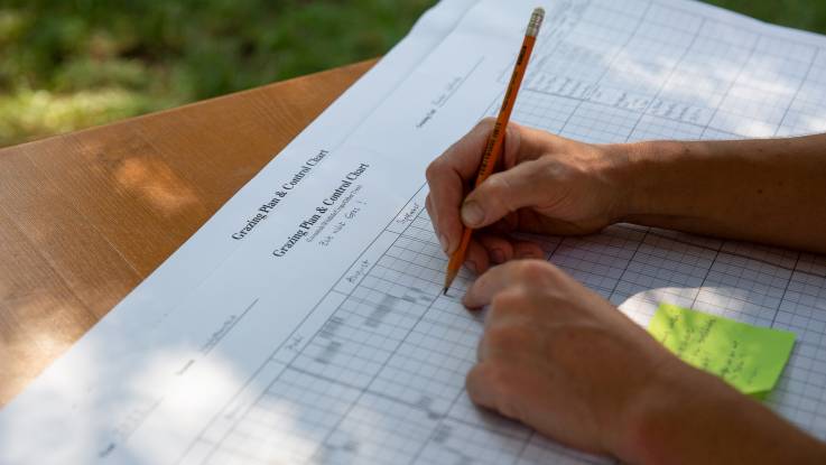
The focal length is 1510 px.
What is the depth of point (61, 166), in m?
0.975
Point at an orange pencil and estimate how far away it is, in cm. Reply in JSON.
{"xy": [498, 133], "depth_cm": 91.3}
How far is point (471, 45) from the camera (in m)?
1.114
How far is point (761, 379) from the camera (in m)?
0.828
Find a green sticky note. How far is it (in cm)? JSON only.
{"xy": [724, 346], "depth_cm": 85.1}
